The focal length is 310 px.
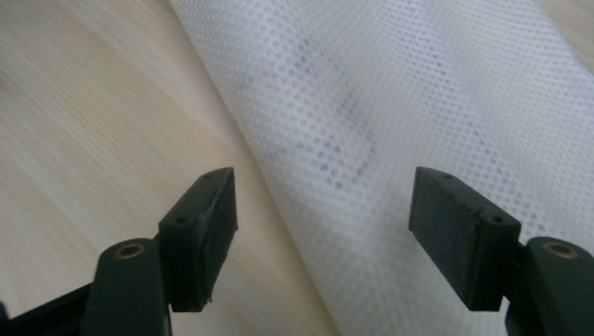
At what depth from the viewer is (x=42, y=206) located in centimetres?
15.8

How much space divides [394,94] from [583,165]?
10.6cm

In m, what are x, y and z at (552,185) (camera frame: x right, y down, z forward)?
(0.127, 0.009, 0.150)

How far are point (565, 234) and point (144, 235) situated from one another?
198mm

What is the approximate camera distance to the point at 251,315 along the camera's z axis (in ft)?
0.454

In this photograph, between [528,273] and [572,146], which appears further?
[572,146]

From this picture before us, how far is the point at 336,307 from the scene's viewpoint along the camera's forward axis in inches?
4.27

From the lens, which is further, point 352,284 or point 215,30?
point 215,30

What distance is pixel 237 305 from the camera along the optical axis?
5.50 inches

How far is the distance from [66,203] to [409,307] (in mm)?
170

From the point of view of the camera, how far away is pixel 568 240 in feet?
0.447

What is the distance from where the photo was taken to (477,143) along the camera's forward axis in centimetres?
14.1

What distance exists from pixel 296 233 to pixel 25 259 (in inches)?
5.44

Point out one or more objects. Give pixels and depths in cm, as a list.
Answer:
- cloth (392, 119): 13.2 cm

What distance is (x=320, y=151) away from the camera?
13.2 centimetres

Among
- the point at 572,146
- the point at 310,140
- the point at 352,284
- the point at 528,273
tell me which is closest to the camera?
the point at 528,273

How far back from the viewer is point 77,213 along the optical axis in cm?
15.6

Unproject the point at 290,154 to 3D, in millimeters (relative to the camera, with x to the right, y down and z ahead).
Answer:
(-3, -6, 135)
